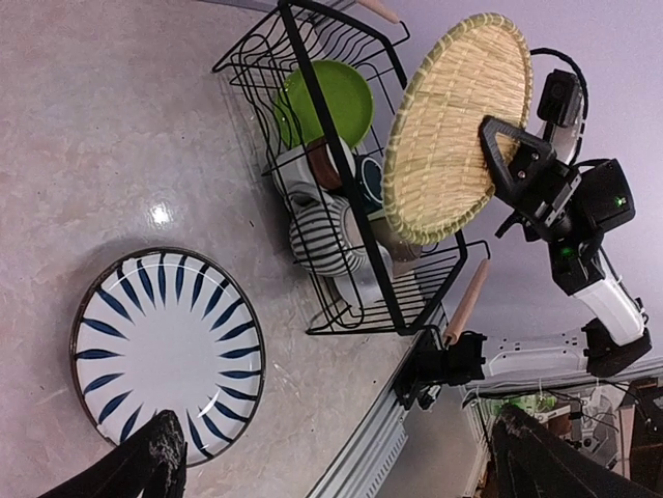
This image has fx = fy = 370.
Compared with the striped plate near (167, 336), is the mug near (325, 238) further right or left in the photo?
right

can you tell me if the mug is down or up from the striped plate near (167, 336) in the picture?
up

